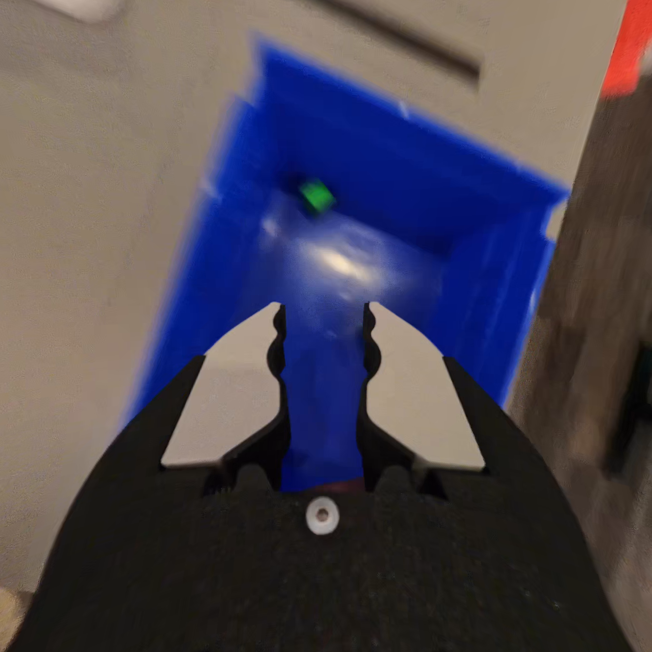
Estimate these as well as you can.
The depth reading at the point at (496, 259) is 8.6 in.
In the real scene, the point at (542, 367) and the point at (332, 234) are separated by 48.6 in, point to point.
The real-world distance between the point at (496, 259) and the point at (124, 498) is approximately 10.1 in.
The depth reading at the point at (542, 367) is 43.5 in.
